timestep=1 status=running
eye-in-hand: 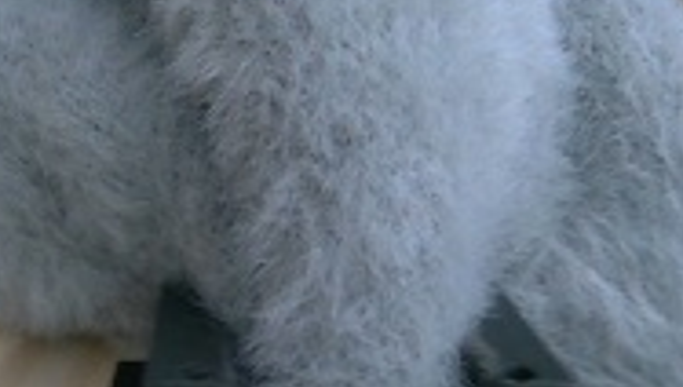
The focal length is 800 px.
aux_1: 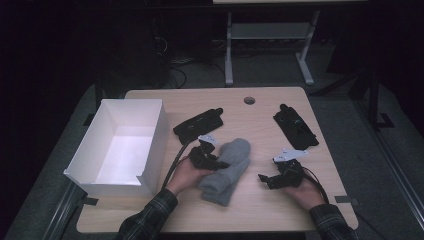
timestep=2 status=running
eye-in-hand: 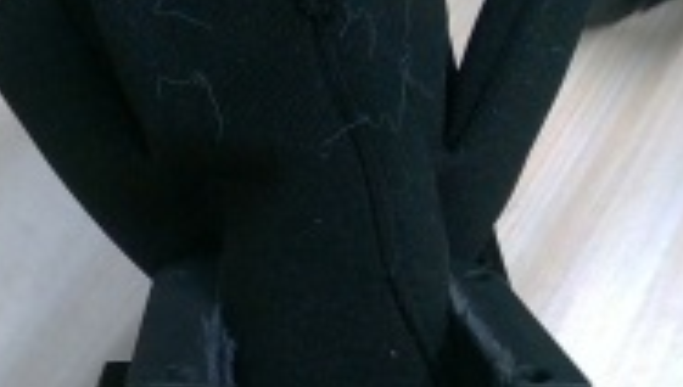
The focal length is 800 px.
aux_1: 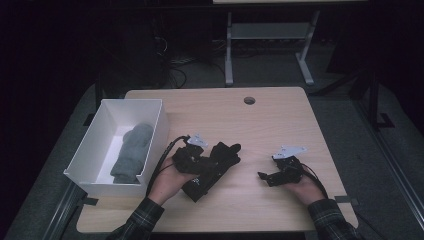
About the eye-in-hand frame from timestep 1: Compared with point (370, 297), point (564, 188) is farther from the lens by 3 cm.
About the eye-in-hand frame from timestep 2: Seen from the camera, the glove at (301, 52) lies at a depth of 9 cm.
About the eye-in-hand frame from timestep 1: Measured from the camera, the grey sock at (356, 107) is 8 cm away.
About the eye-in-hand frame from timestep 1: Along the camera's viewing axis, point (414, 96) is 8 cm out.
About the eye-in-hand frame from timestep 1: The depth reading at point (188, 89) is 8 cm.
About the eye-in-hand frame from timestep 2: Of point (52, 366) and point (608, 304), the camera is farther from point (608, 304).
